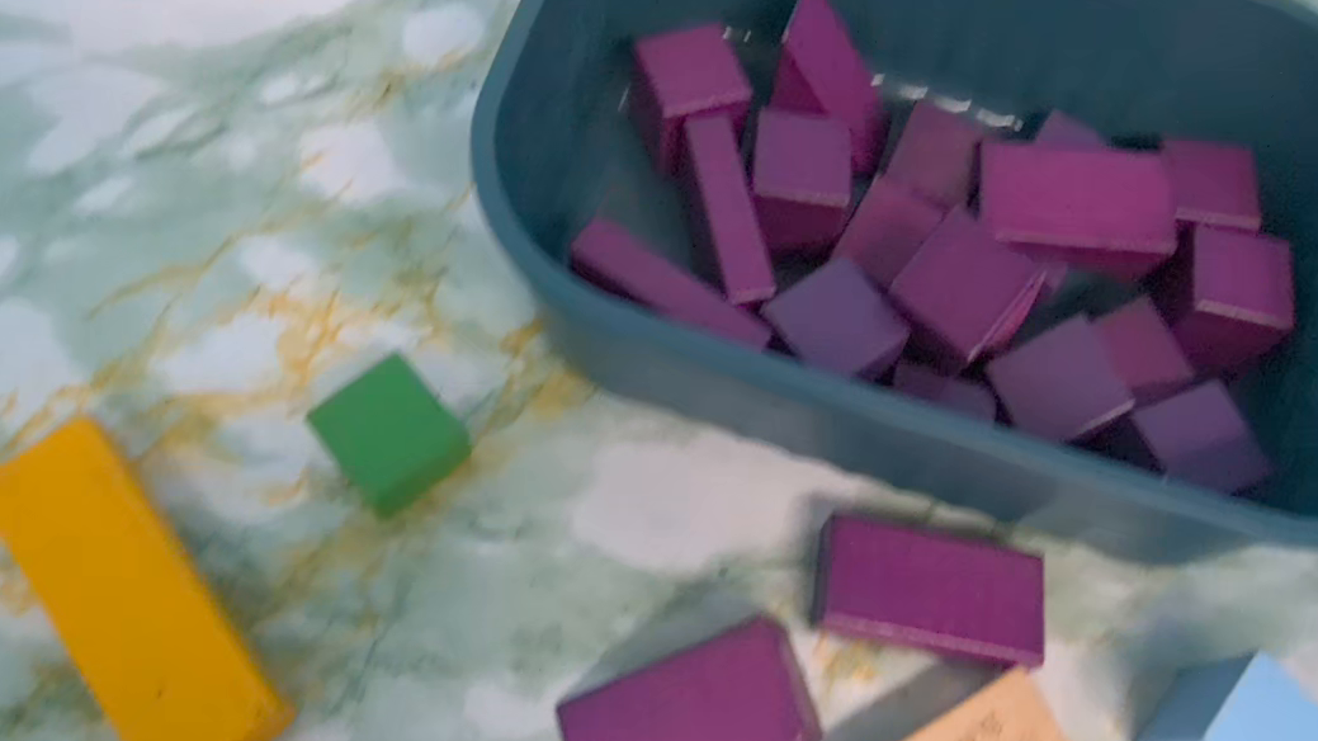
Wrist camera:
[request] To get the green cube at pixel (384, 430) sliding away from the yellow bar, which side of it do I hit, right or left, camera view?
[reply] Left
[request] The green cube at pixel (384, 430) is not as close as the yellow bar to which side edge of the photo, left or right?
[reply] Left
